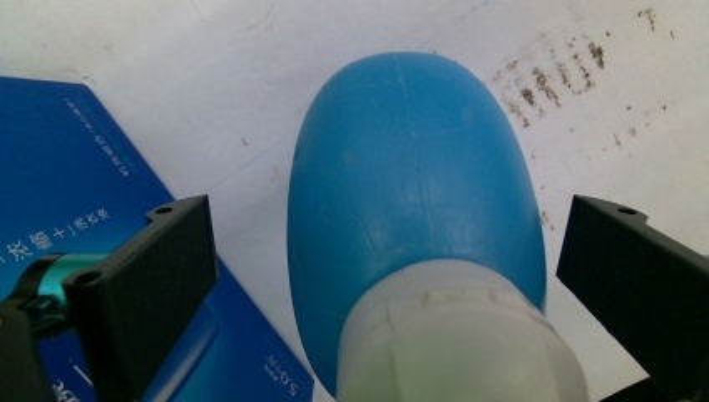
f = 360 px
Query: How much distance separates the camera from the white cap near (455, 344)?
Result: 4.3 cm
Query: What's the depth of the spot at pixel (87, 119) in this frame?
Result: 19.4 cm
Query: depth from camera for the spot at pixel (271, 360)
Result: 23.2 cm
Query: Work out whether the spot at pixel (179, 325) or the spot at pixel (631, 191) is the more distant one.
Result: The spot at pixel (631, 191)
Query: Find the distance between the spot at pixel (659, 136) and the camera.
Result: 22.7 cm
